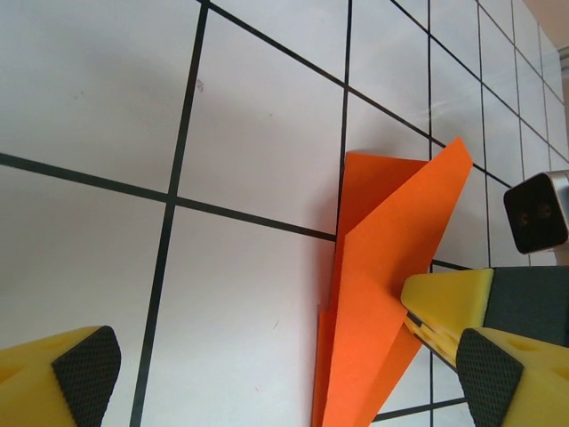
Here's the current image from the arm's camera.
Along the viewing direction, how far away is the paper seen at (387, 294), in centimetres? Depth: 18.1 centimetres.
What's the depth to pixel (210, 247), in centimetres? The depth is 15.5 centimetres.
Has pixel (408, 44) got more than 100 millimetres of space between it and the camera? Yes
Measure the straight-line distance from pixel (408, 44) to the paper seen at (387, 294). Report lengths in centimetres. My estimate is 21.2 centimetres.
